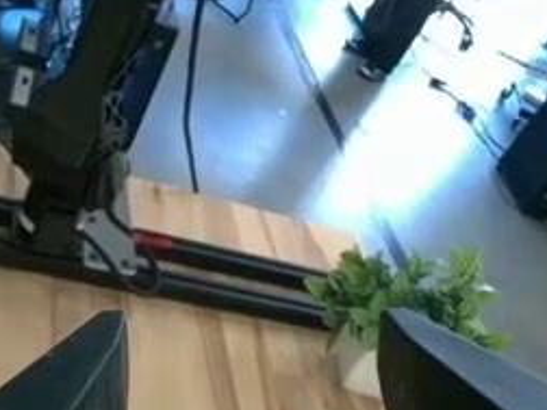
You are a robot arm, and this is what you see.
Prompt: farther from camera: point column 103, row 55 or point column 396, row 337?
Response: point column 103, row 55

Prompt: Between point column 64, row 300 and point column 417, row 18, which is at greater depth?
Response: point column 417, row 18

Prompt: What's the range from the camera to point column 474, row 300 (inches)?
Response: approx. 25.2 inches

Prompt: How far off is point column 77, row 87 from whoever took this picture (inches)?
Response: approx. 21.0 inches

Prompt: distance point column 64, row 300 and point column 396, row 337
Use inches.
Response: approx. 21.4 inches

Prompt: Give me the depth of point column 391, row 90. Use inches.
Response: approx. 164.1 inches

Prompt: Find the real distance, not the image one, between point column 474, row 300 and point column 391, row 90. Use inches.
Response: approx. 143.2 inches

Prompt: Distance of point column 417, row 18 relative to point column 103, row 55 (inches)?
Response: approx. 148.9 inches

